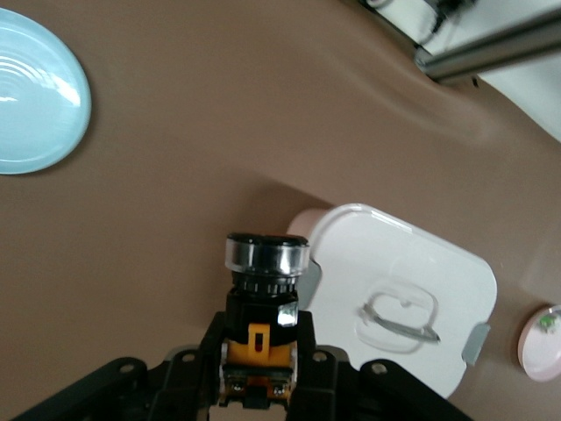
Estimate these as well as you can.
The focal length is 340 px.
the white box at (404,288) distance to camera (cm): 44.9
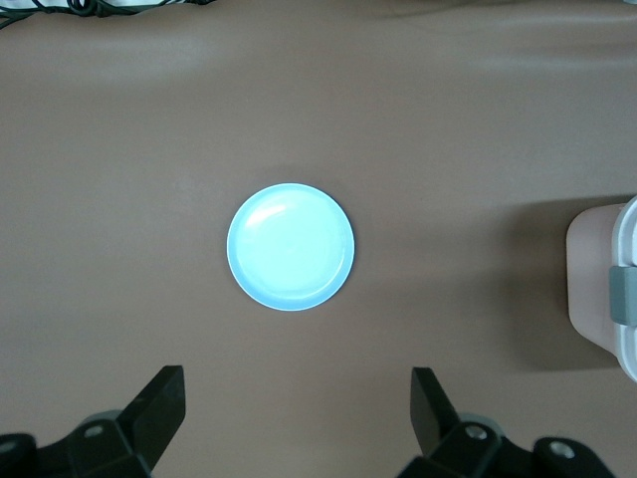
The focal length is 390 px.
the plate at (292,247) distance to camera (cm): 57.1
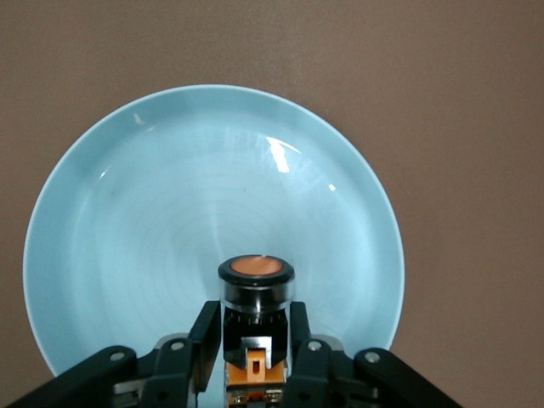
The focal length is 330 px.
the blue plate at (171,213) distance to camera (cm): 17.3
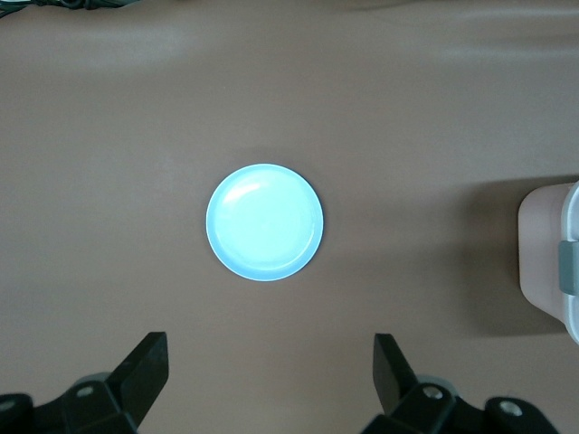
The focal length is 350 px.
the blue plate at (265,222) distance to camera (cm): 56.5
